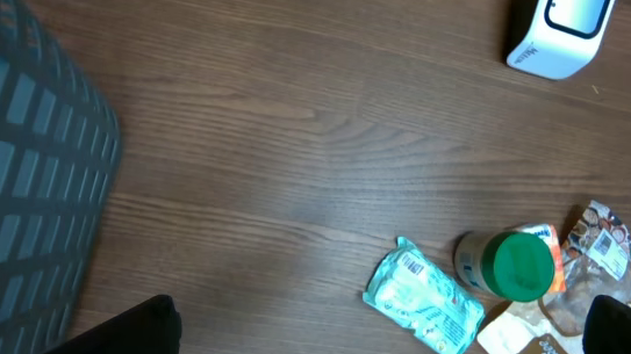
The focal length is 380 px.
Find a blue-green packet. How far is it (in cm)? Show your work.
Pixel: (413, 293)
Endpoints: (380, 266), (475, 335)
Apparent span = √((475 - 380)² + (335 - 266)²) = 117 px
Actual span ≈ 12.1 cm
Distance = focal length × actual span / apparent span = 380 × 12.1 / 117 = 39.3 cm
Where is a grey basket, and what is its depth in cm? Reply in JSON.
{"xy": [56, 147], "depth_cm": 24.9}
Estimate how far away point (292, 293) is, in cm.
38.8
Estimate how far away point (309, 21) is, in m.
0.42
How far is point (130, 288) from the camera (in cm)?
35.8
